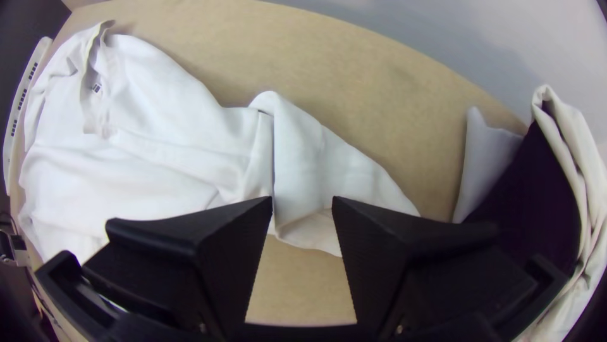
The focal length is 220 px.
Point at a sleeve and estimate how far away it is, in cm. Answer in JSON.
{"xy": [304, 158], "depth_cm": 12.7}
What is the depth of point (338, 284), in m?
0.142
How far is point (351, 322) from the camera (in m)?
0.132
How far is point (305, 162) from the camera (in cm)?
12.6
